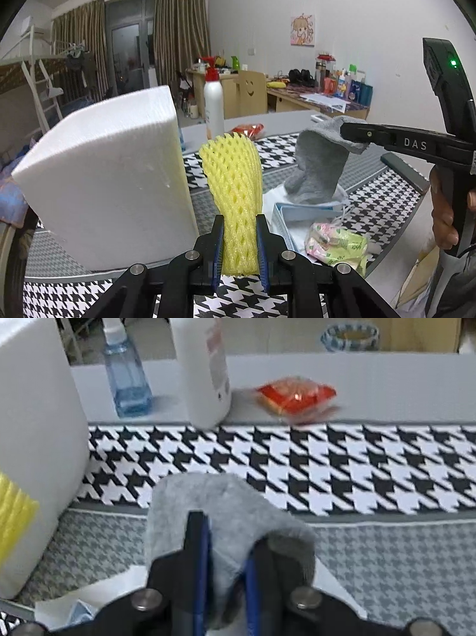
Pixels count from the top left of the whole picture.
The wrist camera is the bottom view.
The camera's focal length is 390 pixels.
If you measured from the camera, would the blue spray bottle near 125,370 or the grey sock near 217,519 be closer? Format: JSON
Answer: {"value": "grey sock"}
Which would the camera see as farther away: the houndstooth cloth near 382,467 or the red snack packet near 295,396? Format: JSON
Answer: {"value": "red snack packet"}
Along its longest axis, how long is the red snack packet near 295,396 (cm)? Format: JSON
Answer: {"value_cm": 7.4}
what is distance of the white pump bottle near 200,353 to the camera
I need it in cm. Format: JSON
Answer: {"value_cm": 35.3}
